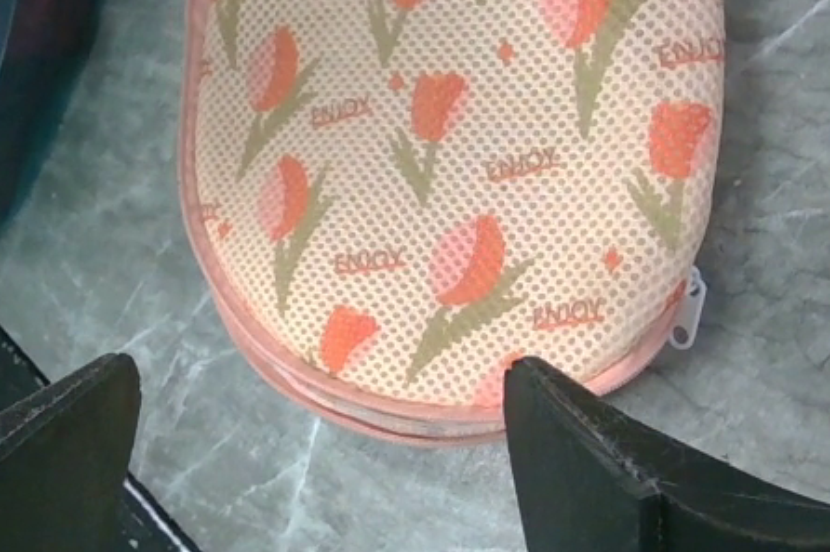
Q: how far are the fingertips from the laundry bag seen at (x=449, y=145)? -> 13cm.
